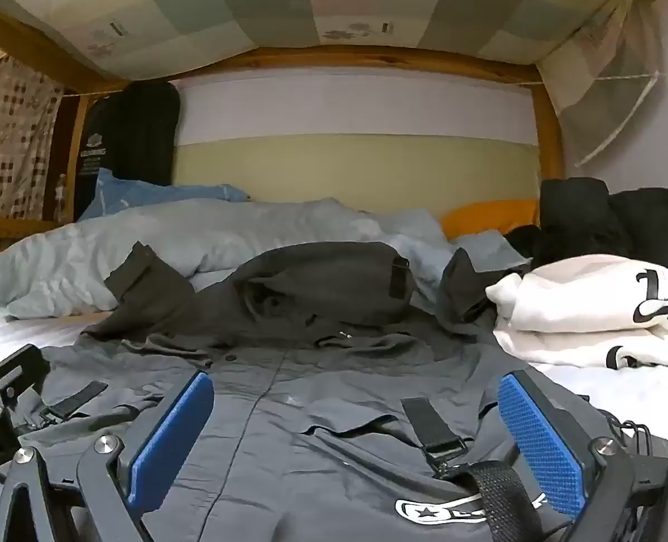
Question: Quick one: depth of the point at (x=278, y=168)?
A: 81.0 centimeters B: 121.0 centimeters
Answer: B

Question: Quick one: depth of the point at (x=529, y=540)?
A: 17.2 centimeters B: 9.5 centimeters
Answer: B

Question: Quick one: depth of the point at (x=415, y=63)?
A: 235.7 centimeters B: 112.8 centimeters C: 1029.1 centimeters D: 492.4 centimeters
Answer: B

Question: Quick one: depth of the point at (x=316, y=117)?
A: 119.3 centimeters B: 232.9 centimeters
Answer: A

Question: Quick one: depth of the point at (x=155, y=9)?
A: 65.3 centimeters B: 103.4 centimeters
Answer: A

